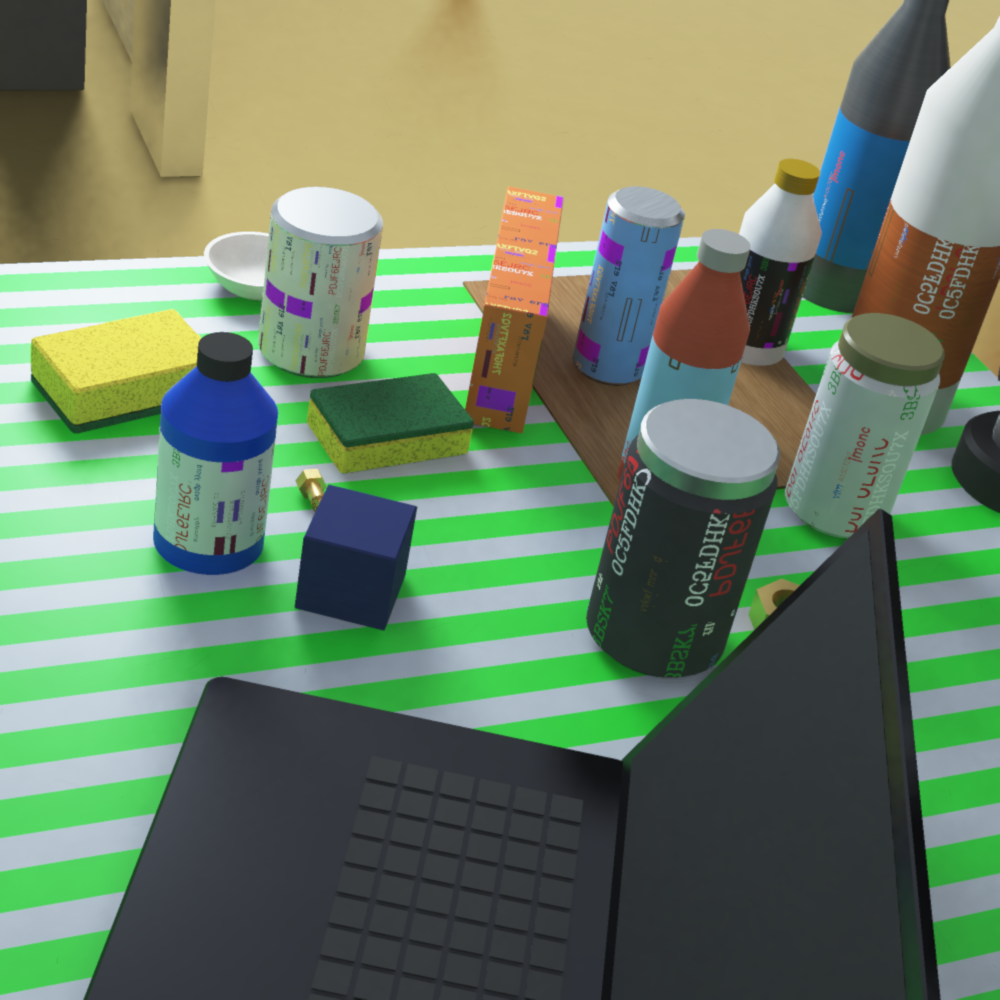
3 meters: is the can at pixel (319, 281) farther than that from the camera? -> no
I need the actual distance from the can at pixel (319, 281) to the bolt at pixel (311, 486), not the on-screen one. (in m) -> ~0.150 meters
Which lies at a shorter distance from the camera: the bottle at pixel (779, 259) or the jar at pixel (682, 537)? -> the jar
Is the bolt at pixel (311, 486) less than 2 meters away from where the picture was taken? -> yes
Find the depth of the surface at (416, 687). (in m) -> ~0.970 meters
